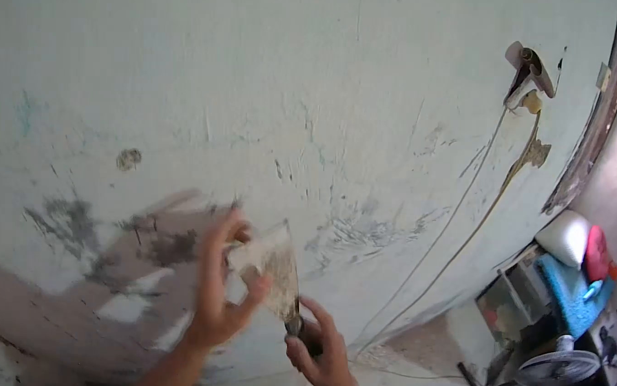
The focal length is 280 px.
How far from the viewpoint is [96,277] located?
1.066 feet

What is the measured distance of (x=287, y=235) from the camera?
0.983ft

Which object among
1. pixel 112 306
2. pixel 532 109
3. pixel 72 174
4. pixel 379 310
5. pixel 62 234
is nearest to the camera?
pixel 72 174

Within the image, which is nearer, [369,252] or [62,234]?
[62,234]

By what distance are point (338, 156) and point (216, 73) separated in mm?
160

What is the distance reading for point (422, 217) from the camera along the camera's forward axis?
0.47 m

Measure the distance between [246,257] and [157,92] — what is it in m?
0.18

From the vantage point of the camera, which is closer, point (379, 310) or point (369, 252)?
point (369, 252)

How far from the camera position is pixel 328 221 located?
15.15 inches

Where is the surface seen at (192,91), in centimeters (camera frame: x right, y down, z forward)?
(-9.4, -8.3, 20.4)

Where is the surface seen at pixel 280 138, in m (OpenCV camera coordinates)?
(-0.027, -0.052, 0.268)

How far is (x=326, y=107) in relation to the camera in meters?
0.26

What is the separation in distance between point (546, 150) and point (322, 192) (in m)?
0.66

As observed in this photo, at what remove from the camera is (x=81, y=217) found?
0.24 meters

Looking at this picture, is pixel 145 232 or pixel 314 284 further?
pixel 314 284

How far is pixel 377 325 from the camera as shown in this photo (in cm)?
94.2

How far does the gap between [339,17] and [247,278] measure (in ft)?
0.85

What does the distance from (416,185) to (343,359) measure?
0.27m

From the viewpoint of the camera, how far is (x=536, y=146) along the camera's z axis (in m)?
0.50

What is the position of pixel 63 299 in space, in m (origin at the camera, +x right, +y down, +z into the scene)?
(-0.432, 0.206, 0.333)

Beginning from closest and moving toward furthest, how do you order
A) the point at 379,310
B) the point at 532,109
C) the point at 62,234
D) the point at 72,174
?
the point at 72,174
the point at 62,234
the point at 532,109
the point at 379,310

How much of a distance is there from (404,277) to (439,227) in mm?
207

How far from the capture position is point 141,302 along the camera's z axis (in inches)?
15.66
